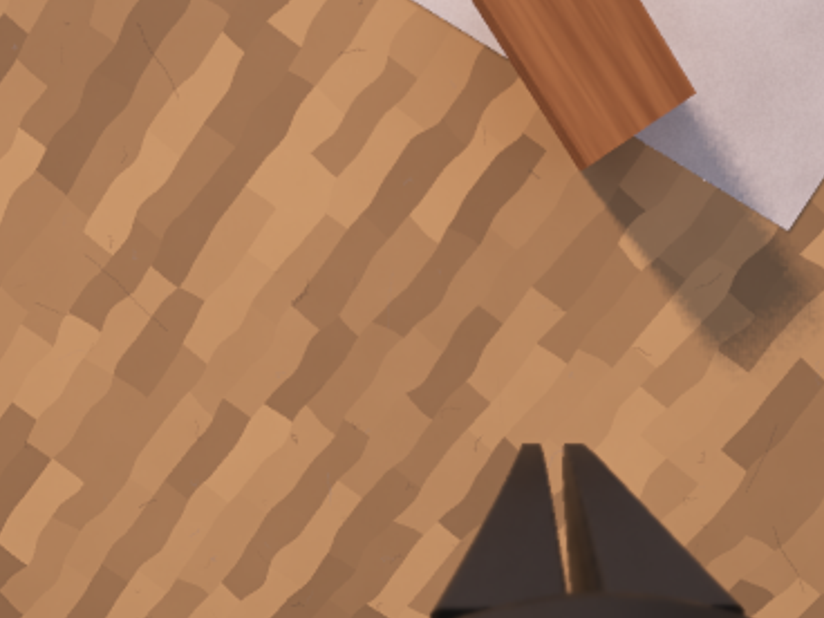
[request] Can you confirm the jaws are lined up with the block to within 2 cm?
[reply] no
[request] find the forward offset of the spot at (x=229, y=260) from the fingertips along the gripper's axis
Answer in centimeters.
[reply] Only counting the approach direction, the spot at (x=229, y=260) is forward of the fingertip plane by 10.6 cm.
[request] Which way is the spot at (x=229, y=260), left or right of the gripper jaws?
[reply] Relative to the gripper, the spot at (x=229, y=260) is on the left.
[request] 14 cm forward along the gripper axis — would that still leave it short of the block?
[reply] no
